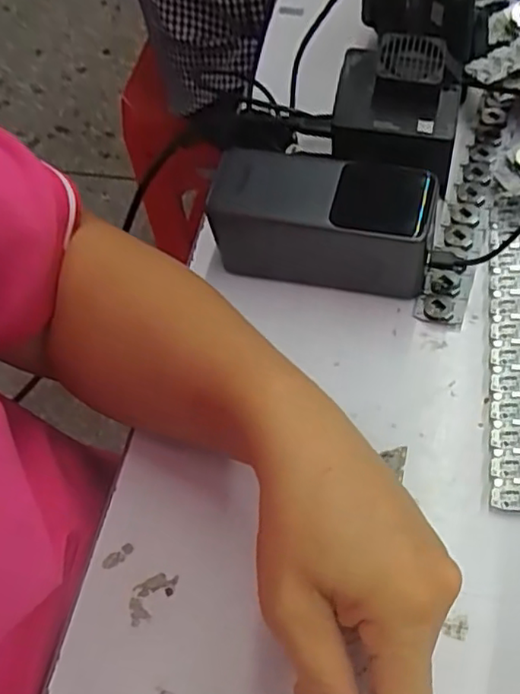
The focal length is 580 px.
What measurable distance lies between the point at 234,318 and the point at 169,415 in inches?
2.26

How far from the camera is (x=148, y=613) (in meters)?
0.295

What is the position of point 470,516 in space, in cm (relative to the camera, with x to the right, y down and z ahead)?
(11.4, 9.1, 29.0)

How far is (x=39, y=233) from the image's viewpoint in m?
0.323

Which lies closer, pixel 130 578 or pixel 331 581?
pixel 331 581

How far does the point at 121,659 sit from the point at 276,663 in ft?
0.266

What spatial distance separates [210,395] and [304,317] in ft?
0.496

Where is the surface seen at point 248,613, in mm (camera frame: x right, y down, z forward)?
(-7, 136, 280)

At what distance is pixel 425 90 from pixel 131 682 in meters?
0.380

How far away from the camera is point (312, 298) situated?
0.400 m

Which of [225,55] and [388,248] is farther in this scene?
[225,55]

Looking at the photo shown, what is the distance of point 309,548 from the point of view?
0.195m

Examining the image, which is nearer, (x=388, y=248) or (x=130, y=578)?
(x=130, y=578)

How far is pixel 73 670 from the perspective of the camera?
0.284 meters

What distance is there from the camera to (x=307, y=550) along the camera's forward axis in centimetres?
19.5

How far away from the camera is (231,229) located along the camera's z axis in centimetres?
39.0

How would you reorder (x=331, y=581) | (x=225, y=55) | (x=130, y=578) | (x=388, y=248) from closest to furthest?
(x=331, y=581), (x=130, y=578), (x=388, y=248), (x=225, y=55)

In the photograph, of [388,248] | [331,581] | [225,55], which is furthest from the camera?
[225,55]

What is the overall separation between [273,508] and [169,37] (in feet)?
2.427

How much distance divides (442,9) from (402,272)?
0.178 metres

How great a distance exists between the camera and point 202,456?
0.337m

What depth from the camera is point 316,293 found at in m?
0.399

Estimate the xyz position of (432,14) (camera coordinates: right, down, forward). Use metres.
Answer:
(0.119, -0.202, 0.444)
